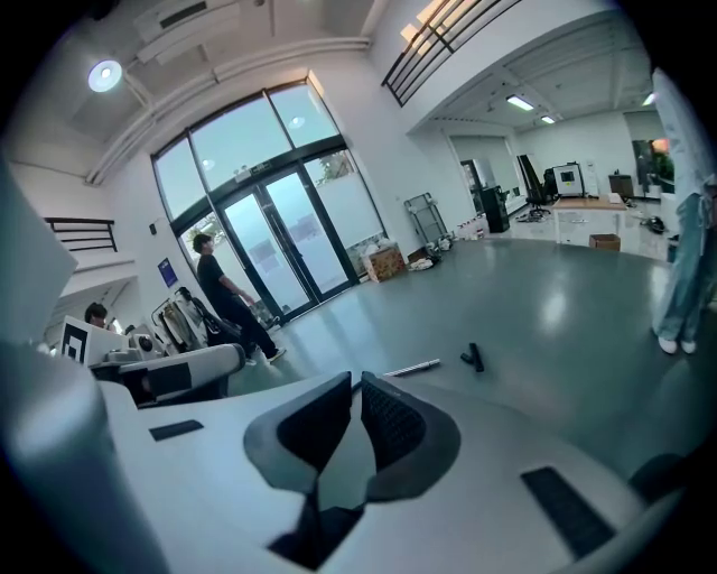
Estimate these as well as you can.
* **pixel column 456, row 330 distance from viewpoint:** 1.17 m
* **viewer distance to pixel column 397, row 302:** 1.97 m
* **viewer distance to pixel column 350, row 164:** 2.65 m
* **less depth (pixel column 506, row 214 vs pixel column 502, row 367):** Pixel column 502, row 367
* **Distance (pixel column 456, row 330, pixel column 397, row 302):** 0.87 m
